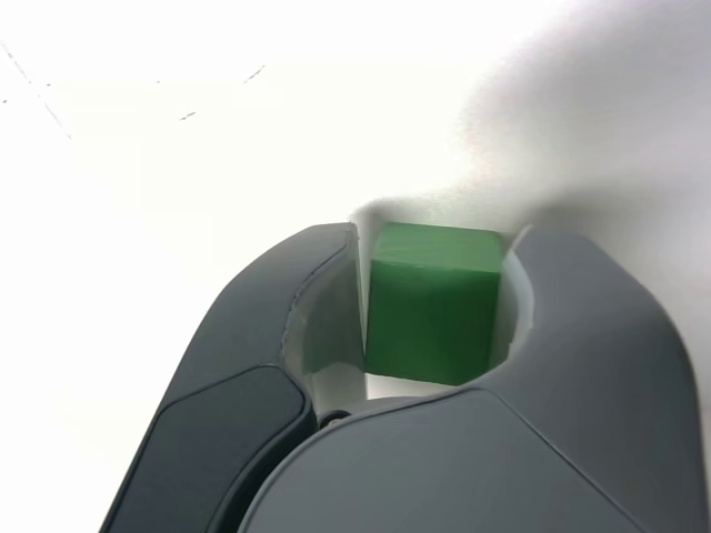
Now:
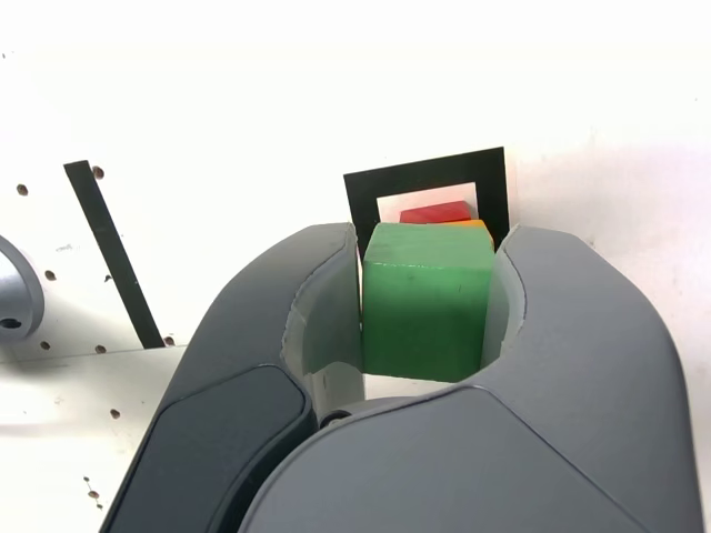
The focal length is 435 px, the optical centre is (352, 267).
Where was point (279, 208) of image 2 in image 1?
out of view
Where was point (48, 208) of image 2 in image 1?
out of view
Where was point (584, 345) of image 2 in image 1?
moved
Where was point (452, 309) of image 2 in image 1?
moved
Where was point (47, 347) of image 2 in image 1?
out of view
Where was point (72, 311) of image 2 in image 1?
out of view
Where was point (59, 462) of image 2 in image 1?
out of view
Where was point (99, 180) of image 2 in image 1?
out of view
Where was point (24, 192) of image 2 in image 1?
out of view
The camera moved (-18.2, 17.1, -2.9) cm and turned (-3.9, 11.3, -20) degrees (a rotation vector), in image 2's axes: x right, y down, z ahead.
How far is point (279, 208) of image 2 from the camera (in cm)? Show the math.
In image 1: out of view, so can't triangulate
Depth ~ 28.8 cm
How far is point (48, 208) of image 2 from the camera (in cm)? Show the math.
In image 1: out of view, so can't triangulate
Depth ~ 31.1 cm
